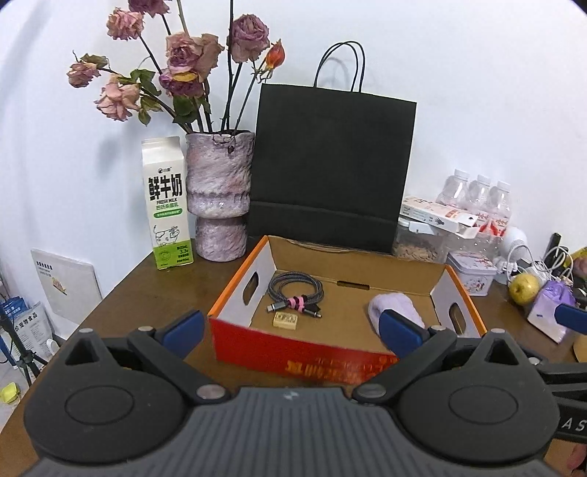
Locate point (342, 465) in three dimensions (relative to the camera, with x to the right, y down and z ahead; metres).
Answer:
(0.009, 0.040, 0.036)

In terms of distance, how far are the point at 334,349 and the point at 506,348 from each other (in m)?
0.19

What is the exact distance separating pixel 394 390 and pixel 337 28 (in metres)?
0.57

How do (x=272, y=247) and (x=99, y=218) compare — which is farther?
(x=99, y=218)

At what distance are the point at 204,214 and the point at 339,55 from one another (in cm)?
39.6

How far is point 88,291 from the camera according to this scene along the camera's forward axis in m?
0.75

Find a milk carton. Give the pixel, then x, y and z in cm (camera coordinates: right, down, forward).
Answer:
(167, 205), at (-21.2, -6.5, 42.8)

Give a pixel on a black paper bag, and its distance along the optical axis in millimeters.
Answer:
[330, 164], 418 millimeters

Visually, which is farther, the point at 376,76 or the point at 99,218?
the point at 99,218

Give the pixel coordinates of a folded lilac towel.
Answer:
(398, 306)

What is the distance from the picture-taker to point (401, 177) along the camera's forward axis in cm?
40.2

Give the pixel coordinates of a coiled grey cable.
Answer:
[295, 290]

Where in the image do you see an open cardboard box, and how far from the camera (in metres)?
(279, 345), 0.261 metres

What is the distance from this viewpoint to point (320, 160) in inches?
16.46

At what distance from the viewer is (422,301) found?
438 millimetres

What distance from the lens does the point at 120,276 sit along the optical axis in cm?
71.1

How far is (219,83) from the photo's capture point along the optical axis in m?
0.47

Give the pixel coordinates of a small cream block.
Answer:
(286,321)

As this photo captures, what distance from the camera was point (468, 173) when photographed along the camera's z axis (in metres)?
0.46

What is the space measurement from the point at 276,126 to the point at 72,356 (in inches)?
16.19

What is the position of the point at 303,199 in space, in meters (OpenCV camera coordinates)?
(0.020, -0.072, 0.447)

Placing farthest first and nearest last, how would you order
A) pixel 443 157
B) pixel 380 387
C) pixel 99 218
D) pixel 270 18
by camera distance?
pixel 99 218 > pixel 443 157 > pixel 270 18 > pixel 380 387

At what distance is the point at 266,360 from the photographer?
0.908ft
